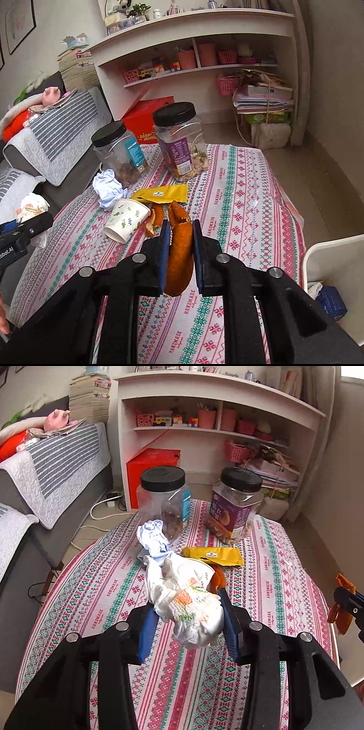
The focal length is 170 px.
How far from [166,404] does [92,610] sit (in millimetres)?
1112

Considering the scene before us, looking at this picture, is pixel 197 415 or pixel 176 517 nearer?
pixel 176 517

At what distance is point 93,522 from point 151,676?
2.845 ft

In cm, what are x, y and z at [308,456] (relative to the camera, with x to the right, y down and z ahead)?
(68.4, -51.3, 65.4)

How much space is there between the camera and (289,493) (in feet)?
2.708

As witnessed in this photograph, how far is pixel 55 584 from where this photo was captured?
307mm

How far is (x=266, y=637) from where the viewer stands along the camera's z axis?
62 mm

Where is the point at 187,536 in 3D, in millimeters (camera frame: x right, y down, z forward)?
(13, -29, 426)

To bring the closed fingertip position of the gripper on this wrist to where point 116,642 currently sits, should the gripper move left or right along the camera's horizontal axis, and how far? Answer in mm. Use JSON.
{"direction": "left", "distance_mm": 35}

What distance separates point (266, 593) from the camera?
31.9 cm

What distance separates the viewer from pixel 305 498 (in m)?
0.791

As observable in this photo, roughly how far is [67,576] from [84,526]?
0.606m

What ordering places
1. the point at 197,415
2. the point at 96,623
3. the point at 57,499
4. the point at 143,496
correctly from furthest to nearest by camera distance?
the point at 197,415, the point at 57,499, the point at 143,496, the point at 96,623

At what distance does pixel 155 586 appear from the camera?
0.104m

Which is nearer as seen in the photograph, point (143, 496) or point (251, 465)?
point (143, 496)

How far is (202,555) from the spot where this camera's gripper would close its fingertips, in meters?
0.244

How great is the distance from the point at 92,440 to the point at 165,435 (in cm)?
49.3

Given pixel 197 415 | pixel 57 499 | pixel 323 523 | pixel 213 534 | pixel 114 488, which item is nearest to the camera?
pixel 213 534

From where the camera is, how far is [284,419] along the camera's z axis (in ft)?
2.467

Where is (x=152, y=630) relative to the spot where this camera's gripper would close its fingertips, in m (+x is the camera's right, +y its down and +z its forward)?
(-0.022, 0.009, -0.041)

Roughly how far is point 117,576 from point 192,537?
199 mm

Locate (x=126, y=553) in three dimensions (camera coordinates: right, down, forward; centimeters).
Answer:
(-13.2, 1.2, 39.3)

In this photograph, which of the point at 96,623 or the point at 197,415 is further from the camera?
the point at 197,415

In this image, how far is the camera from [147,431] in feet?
2.916

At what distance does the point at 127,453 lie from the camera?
76.2 centimetres

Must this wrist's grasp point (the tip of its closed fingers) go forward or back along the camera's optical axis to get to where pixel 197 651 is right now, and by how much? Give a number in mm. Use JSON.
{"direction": "forward", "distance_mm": 113}

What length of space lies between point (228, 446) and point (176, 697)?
1.225 metres
